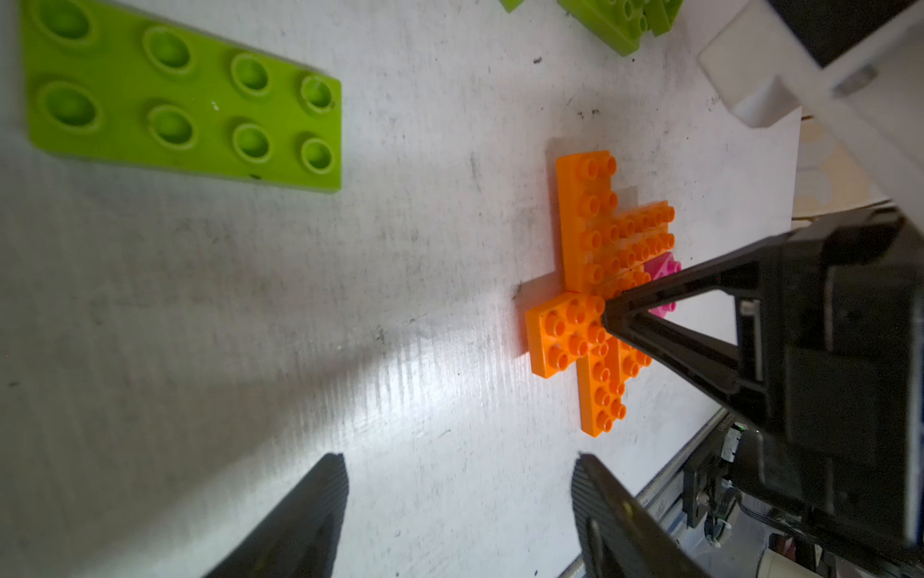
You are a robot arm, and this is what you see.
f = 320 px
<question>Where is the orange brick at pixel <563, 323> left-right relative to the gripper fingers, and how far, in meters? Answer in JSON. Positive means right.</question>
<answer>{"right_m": 0.052}</answer>
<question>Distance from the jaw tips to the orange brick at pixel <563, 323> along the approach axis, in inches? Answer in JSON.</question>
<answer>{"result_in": 2.9}</answer>
